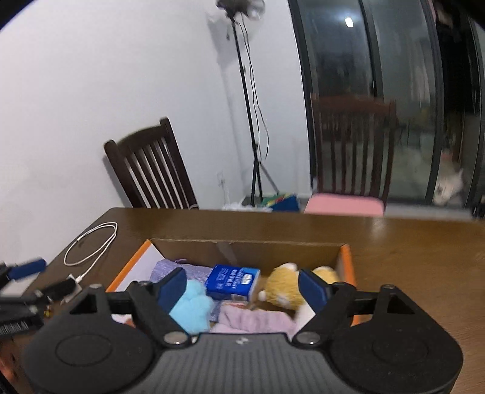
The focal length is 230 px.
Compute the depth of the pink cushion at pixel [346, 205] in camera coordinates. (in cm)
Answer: 94.4 centimetres
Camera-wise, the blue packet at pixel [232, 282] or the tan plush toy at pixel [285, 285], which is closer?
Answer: The tan plush toy
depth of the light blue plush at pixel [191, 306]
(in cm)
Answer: 28.4 centimetres
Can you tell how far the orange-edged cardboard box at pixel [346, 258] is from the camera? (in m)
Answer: 0.271 metres
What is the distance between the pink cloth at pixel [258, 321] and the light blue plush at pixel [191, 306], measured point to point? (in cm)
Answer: 9.7 centimetres
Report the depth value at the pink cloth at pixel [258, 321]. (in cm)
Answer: 24.1 centimetres
